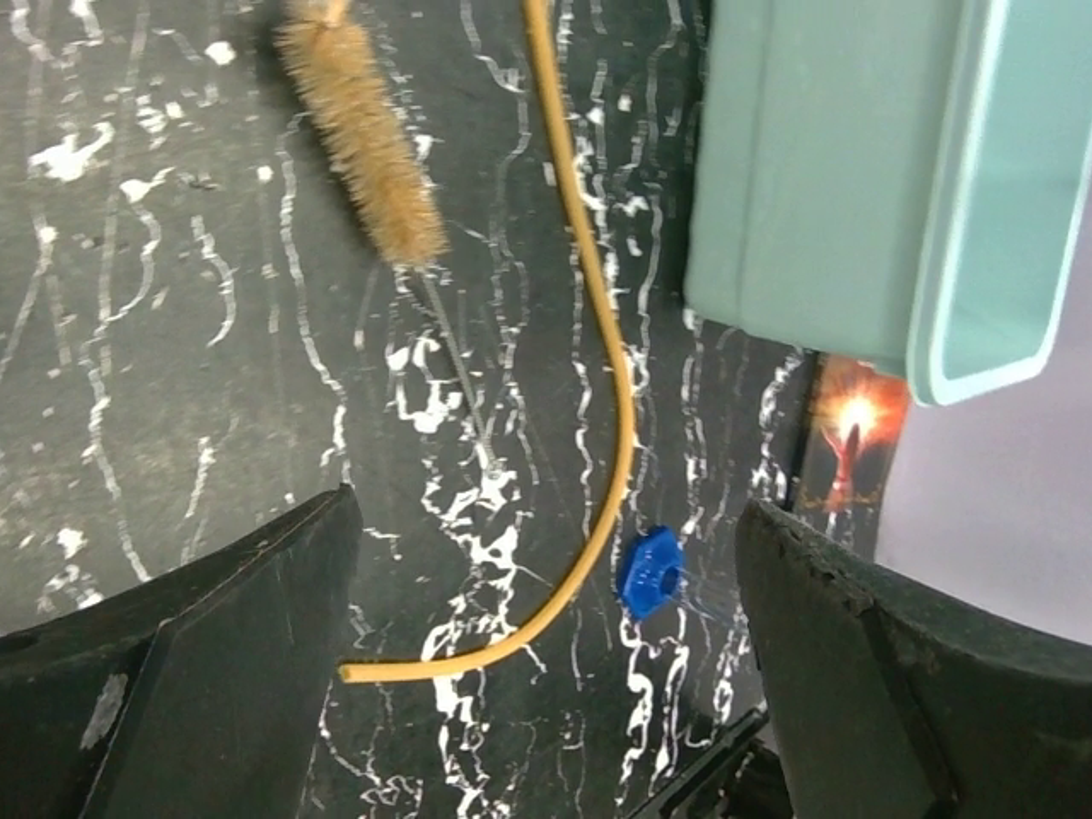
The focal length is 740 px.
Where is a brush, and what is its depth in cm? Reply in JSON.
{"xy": [328, 55], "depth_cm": 21.9}
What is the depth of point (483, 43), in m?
0.285
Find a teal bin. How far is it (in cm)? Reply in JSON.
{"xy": [905, 111], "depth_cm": 29.6}
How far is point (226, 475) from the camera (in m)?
0.249
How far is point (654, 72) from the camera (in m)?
0.358
